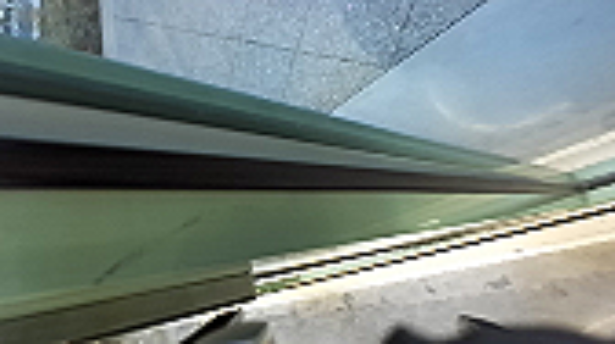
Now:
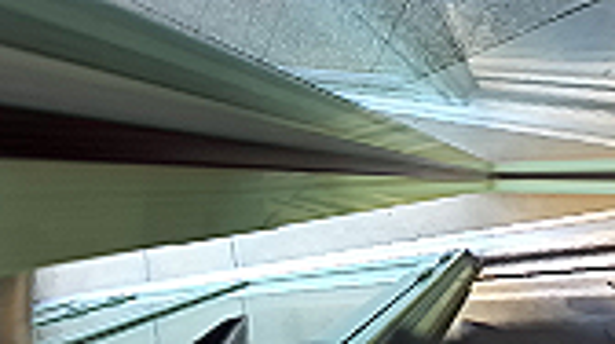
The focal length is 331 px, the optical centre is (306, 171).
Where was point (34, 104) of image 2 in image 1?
moved
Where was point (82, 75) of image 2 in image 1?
moved
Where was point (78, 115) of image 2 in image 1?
moved
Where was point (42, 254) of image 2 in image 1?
on the gripper
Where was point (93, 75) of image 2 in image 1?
moved
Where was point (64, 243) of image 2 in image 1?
on the gripper
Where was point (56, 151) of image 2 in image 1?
on the gripper
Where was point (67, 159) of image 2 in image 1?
on the gripper
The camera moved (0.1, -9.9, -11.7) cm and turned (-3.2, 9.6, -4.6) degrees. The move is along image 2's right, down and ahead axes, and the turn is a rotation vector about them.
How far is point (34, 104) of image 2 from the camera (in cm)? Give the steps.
Same point in image 1: it moved, so can't triangulate
Estimated depth ≈ 10.3 cm
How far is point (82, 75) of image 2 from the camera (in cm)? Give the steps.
Same point in image 1: it moved, so can't triangulate
Estimated depth ≈ 11.0 cm
